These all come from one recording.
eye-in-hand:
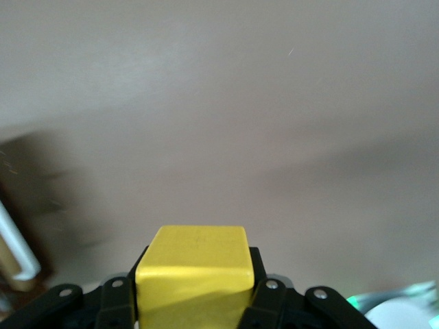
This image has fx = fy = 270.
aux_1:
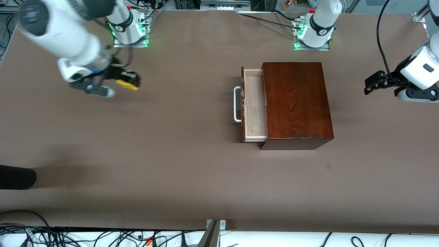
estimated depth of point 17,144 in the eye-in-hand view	0.521 m
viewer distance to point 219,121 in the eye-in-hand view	0.480 m
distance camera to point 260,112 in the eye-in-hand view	0.470 m
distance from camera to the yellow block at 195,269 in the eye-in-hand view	0.112 m
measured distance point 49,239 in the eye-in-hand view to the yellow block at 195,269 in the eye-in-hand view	0.613 m
